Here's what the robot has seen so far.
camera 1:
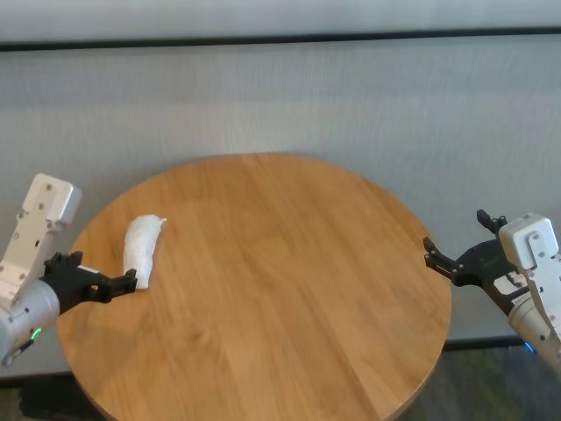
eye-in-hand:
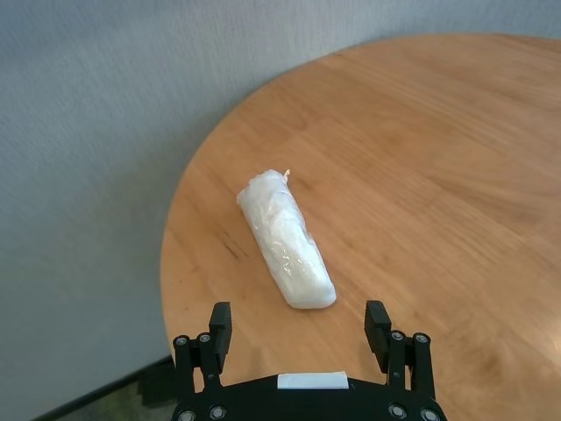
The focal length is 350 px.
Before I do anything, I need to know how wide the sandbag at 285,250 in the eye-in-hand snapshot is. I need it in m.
0.041 m

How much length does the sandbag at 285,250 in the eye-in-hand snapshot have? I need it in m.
0.129 m

